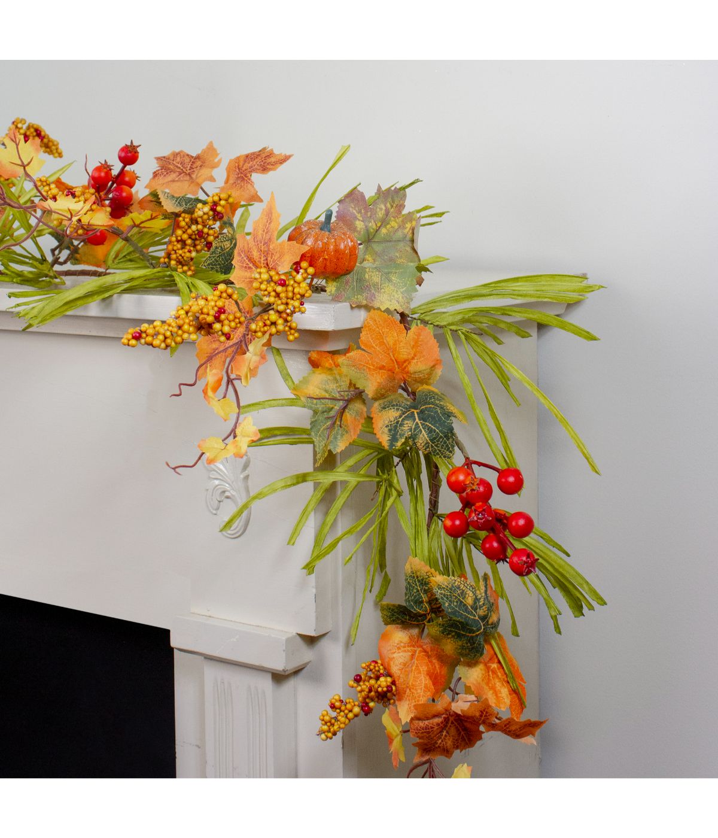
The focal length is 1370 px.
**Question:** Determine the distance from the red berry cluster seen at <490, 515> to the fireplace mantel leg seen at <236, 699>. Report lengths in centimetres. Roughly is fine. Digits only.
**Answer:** 38

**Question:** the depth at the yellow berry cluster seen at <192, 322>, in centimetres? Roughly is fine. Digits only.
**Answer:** 112

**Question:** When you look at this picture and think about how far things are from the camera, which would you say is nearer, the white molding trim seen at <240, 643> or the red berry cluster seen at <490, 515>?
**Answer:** red berry cluster

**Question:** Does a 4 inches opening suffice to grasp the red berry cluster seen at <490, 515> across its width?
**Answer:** yes

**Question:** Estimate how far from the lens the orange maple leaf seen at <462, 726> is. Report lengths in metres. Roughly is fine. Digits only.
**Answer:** 1.16

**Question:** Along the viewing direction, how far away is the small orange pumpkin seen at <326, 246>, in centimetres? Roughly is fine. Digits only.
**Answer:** 121

